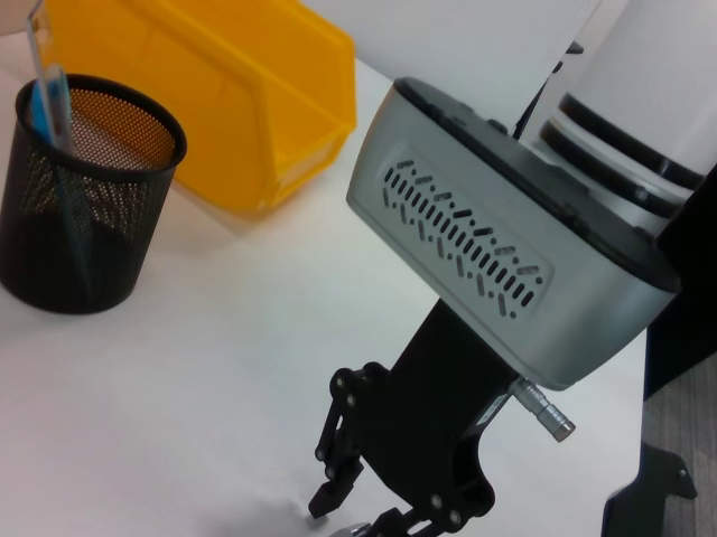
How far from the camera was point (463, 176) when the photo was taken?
0.150 metres

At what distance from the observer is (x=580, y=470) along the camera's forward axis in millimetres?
472

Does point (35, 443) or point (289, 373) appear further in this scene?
point (289, 373)

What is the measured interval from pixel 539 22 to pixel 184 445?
0.641 meters

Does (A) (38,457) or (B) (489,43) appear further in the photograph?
(B) (489,43)

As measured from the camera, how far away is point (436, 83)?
852 millimetres

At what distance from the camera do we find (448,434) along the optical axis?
24.6 centimetres

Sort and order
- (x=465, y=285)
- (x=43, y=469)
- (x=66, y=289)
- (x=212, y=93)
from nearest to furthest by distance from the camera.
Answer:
(x=465, y=285) < (x=43, y=469) < (x=66, y=289) < (x=212, y=93)

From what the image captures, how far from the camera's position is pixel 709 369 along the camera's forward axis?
229.0 centimetres

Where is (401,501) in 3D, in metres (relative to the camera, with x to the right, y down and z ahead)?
(0.028, 0.130, 0.386)

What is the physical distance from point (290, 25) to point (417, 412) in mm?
389

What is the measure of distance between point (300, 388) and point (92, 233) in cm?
15.0

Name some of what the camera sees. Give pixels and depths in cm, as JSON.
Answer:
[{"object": "pen holder", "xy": [78, 201], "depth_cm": 33.6}]

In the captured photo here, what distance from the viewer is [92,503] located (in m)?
0.311

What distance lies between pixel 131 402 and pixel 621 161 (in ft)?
0.888

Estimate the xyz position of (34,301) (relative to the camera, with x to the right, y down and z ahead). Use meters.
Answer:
(-0.172, 0.016, 0.374)

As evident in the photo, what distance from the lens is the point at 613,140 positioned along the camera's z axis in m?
0.194

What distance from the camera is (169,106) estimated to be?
1.553ft
